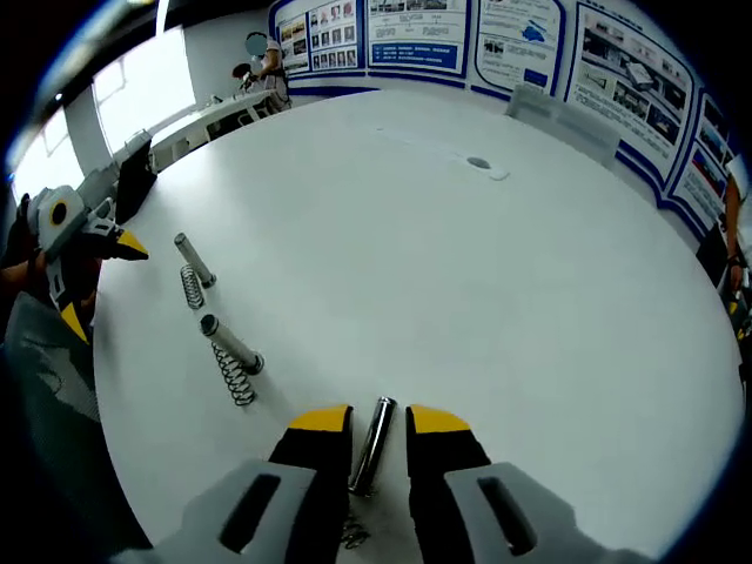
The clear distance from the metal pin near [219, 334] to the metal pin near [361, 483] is 7.9 cm.
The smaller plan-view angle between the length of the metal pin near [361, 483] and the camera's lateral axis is 74°.
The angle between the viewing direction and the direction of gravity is 38°.
